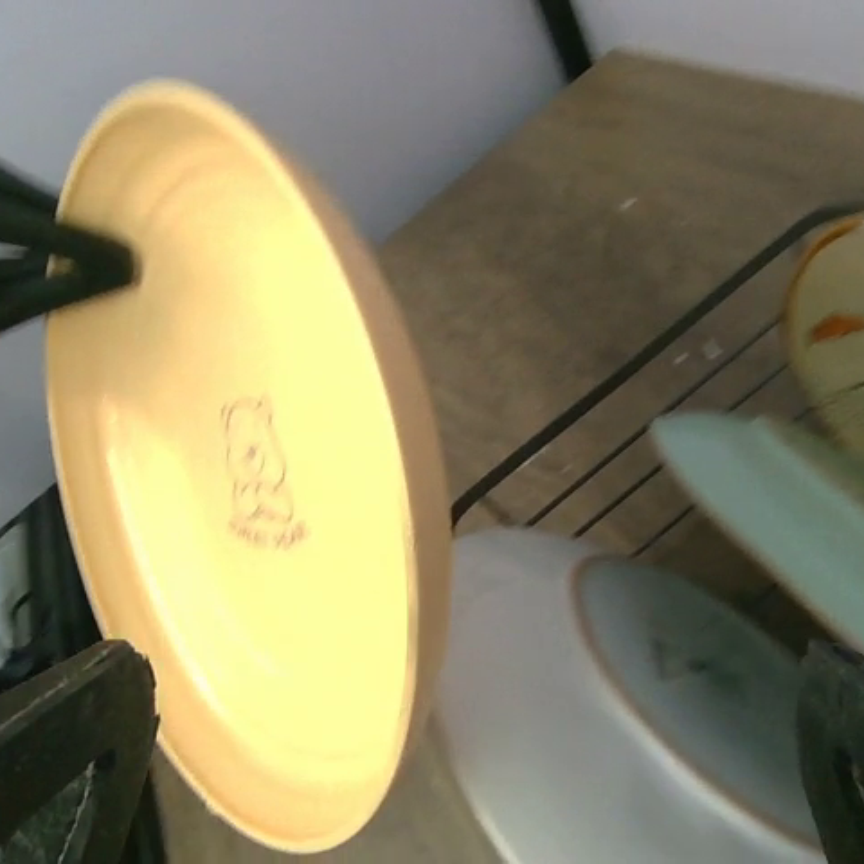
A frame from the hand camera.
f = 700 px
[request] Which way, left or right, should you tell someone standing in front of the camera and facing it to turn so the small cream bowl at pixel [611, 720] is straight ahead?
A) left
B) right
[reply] A
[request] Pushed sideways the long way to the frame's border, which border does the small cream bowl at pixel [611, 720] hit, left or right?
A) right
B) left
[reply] B
